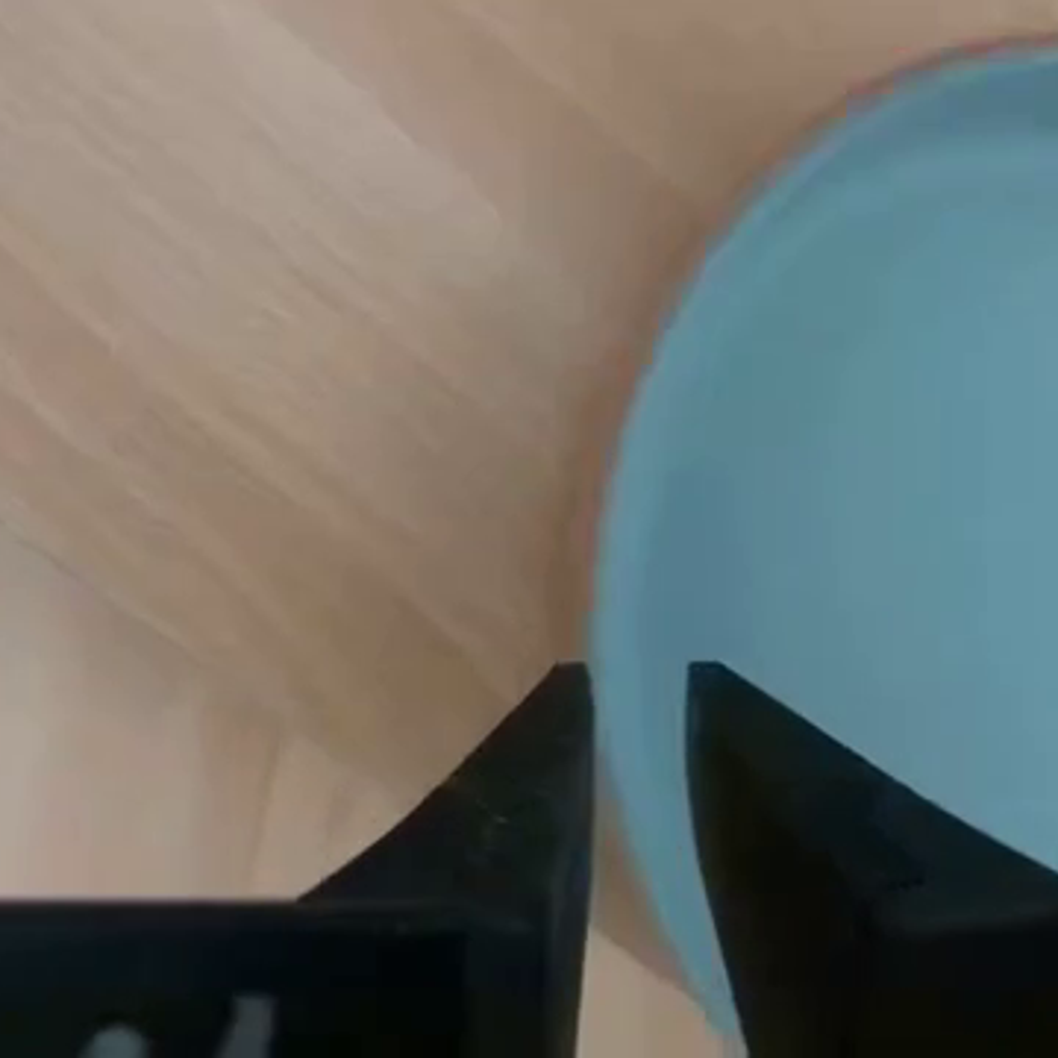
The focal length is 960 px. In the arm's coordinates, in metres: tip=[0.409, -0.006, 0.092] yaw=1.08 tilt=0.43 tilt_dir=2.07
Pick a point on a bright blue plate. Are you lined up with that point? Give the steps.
Bright blue plate: pixel (1056, 489)
Going straight down, the gripper lands at: (548, 640)
Gap right in the image ≈ 0.086 m
Gap up in the image ≈ 0.026 m
Image right, in the arm's axes = (cos(yaw), sin(yaw)) = (cos(1.08), sin(1.08)) = (0.471, 0.882)
Image up, in the arm's axes = (-sin(yaw), cos(yaw)) = (-0.882, 0.471)
Move = gap right × image right + gap up × image up = 0.086 × (0.471, 0.882) + 0.026 × (-0.882, 0.471) = (0.018, 0.088) m
New position = tip + move = (0.409, -0.006) + (0.018, 0.088) = (0.427, 0.082) m
Distance to move = √(0.018² + 0.088²) = 0.090 m
Lined up (within 0.02 m)? 0.090 ≥ 0.02, so no
